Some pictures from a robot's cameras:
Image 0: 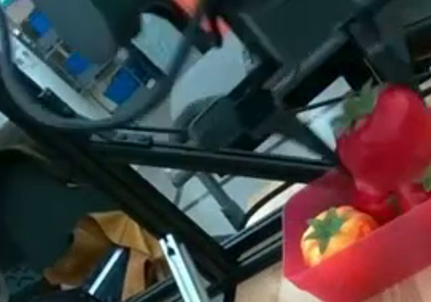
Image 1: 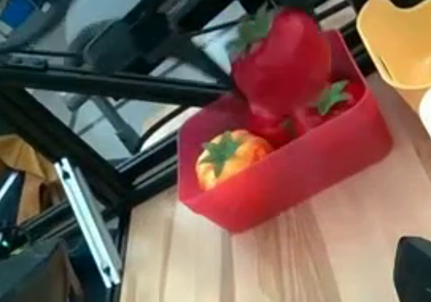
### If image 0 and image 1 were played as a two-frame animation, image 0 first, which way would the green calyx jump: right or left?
left

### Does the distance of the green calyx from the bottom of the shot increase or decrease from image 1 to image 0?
decrease

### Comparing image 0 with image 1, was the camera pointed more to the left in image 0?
yes

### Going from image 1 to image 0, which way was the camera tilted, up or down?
up

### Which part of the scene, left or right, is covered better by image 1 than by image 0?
right

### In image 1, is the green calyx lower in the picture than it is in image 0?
no

